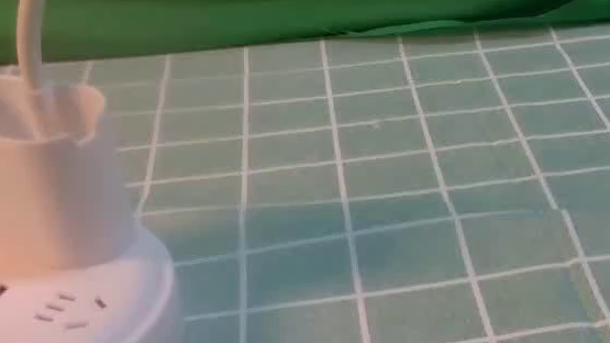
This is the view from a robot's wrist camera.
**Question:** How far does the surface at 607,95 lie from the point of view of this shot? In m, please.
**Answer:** Its depth is about 0.520 m.

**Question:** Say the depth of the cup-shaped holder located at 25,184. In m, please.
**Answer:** Somewhere near 0.366 m.

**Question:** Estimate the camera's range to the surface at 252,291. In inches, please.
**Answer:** I'd say 16.2 in.

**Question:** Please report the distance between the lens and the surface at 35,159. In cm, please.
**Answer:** Depth: 35.9 cm.

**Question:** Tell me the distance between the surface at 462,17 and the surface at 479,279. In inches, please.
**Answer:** About 9.6 in, straight-line.

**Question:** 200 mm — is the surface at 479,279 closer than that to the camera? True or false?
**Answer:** False

